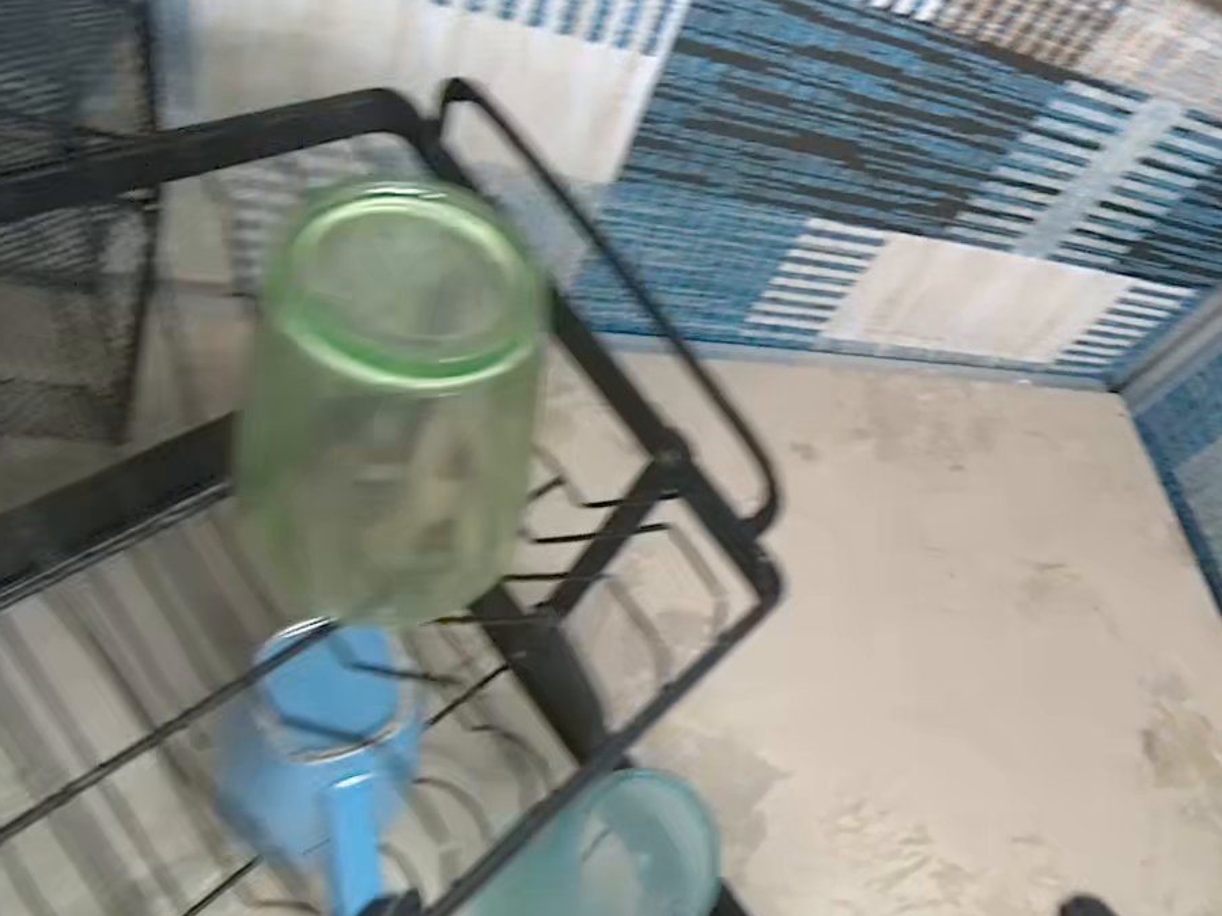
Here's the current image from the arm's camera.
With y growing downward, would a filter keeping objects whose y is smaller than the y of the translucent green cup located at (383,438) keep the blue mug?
no

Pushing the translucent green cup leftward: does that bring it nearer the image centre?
no

